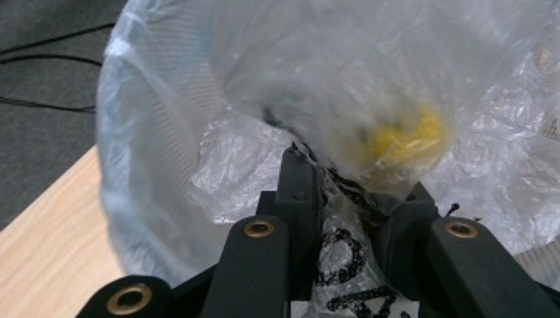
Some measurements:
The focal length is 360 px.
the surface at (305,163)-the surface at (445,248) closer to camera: the surface at (445,248)
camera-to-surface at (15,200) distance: 1152 millimeters
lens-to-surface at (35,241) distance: 423 millimeters
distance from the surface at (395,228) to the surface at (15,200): 1353 millimeters
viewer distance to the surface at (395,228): 79 millimeters
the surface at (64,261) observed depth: 413 millimeters
